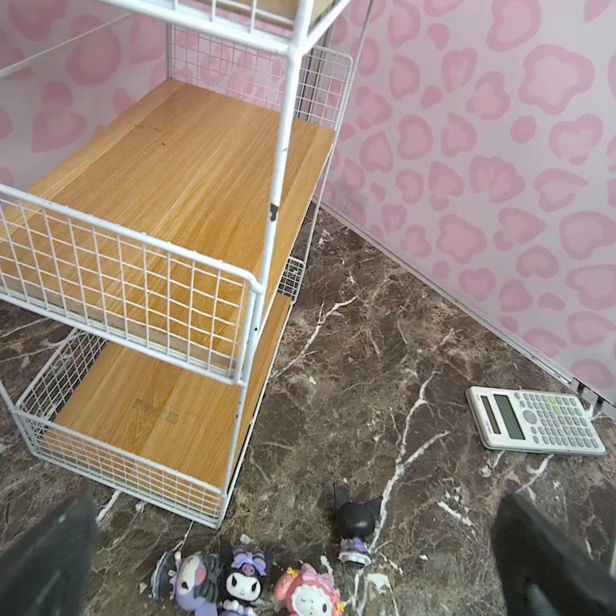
offset from gripper axis to the pink figurine near (306, 588) (cm; count left and down as positive): [-1.3, 28.8]
the pink figurine near (306, 588) distance along gripper axis (cm): 14.0
